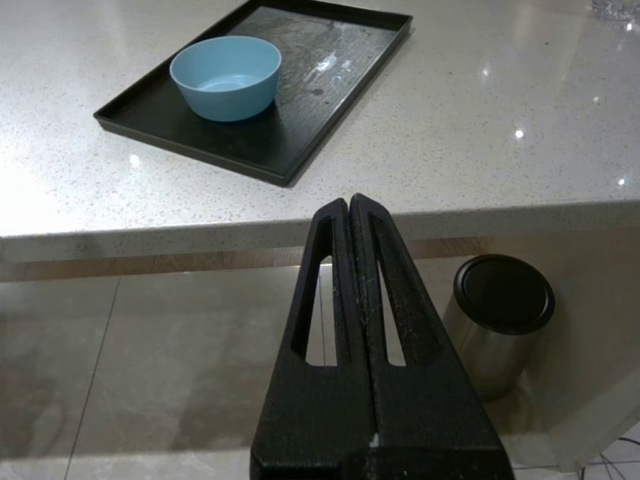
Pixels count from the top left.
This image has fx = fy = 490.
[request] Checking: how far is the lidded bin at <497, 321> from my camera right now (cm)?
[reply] 97.5
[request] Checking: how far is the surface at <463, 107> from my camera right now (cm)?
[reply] 54.2
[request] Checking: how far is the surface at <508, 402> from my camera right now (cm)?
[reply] 118.0
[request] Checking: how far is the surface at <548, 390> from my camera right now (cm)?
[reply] 110.3
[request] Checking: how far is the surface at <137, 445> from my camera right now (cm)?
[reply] 112.7
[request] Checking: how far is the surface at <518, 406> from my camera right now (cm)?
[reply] 117.1
